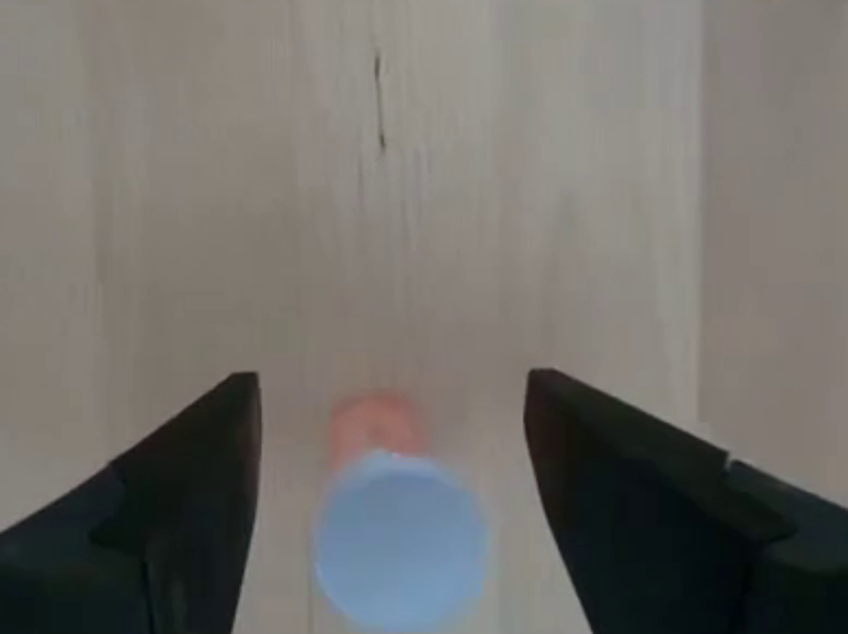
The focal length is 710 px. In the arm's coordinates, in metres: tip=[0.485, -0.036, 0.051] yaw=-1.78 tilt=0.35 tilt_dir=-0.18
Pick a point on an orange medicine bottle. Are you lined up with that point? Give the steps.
Orange medicine bottle: at (391, 534)
Going straight down, the gripper lands at: (383, 361)
Offset right in the picture ≈ -0.002 m
Offset up in the picture ≈ -0.019 m
Picture right, in the arm's axes = (cos(yaw), sin(yaw)) = (cos(-1.78), sin(-1.78)) = (-0.208, -0.978)
Picture up, in the arm's axes = (-sin(yaw), cos(yaw)) = (0.978, -0.208)
Move = offset right × picture right + offset up × picture up = -0.002 × (-0.208, -0.978) + (-0.019) × (0.978, -0.208) = (-0.018, 0.006) m
Goal = tip + move = (0.485, -0.036) + (-0.018, 0.006) = (0.467, -0.030) m
Length of the move = √((-0.018)² + 0.006²) = 0.019 m
Lined up (within 0.02 m)? 0.019 < 0.02, so yes
